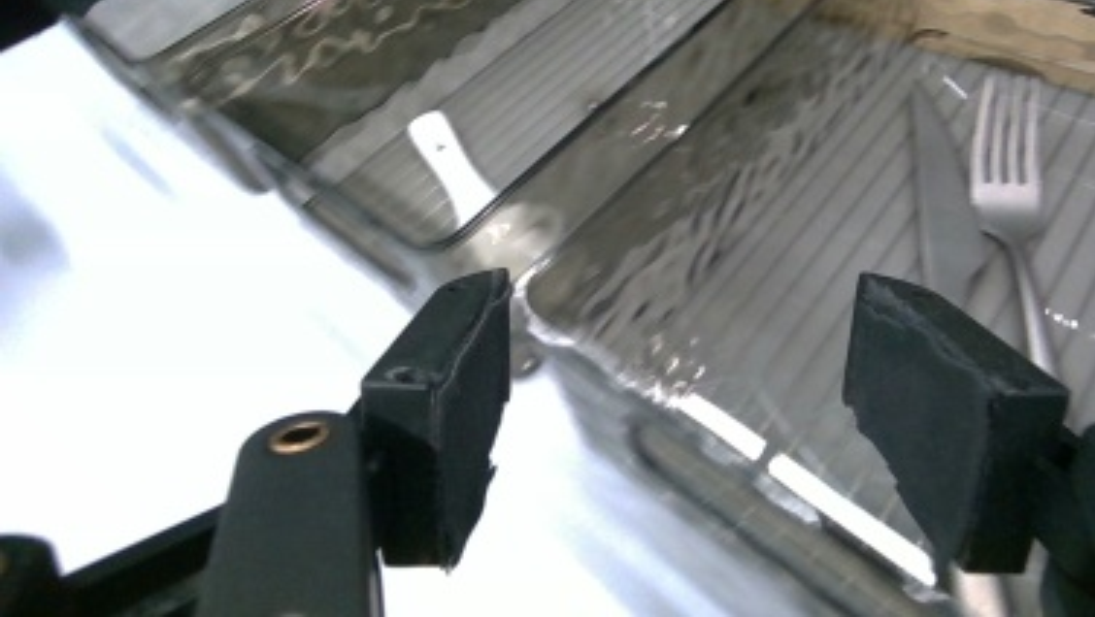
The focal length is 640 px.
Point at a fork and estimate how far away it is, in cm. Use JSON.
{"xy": [1006, 164], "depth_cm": 24.4}
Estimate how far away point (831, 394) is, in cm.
20.2
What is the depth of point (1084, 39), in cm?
25.6
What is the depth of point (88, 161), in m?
0.346
